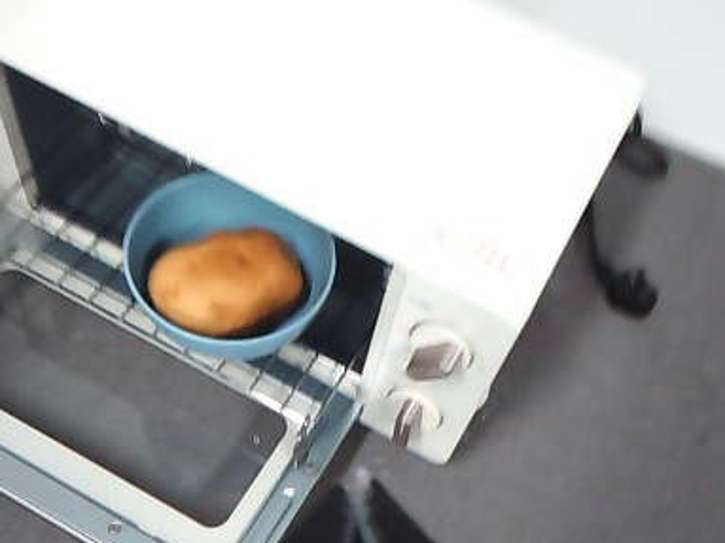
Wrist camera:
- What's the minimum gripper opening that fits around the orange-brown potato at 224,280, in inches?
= 2.3
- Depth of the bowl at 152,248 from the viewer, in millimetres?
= 505
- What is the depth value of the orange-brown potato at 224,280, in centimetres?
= 47.0
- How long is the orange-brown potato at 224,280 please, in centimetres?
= 8.5
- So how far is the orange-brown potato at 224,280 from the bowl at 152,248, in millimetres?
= 64
